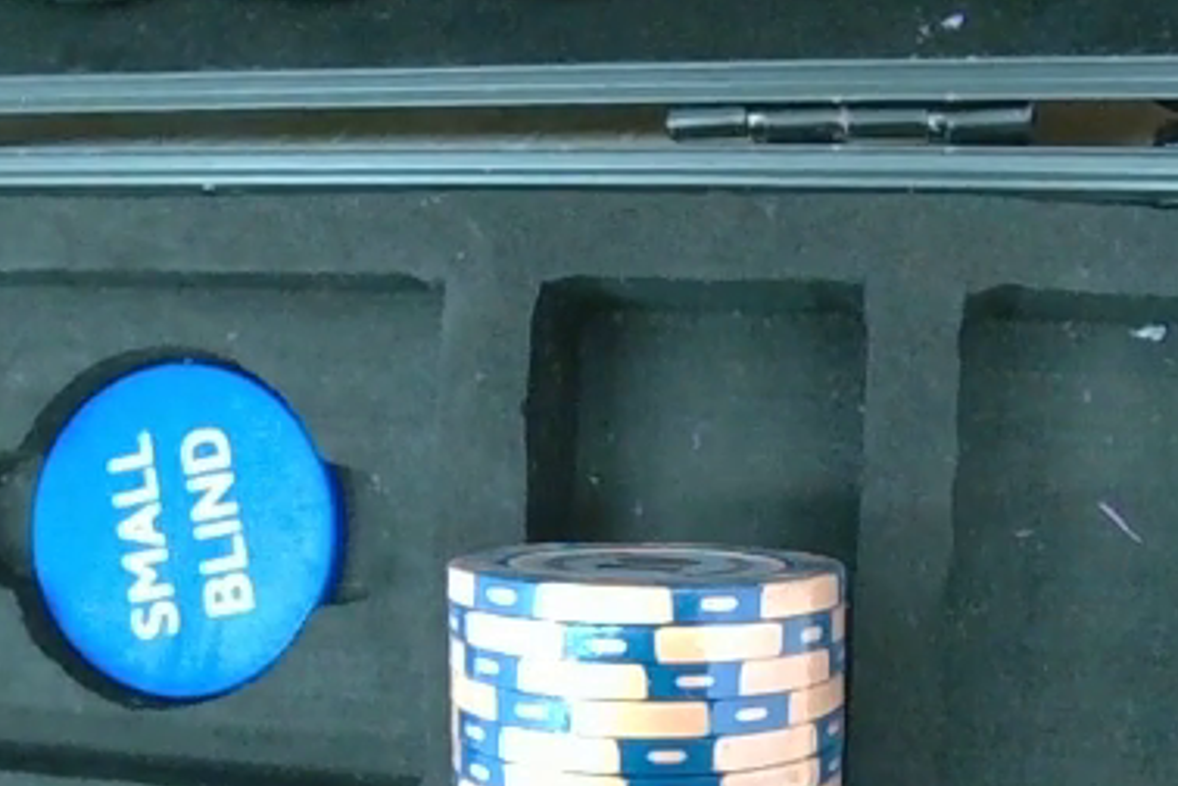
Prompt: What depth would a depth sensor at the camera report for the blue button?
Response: Approximately 19.5cm

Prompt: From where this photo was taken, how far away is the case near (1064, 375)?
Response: Approximately 17.6cm

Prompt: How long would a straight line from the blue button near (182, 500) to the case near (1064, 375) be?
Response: Approximately 12.4cm

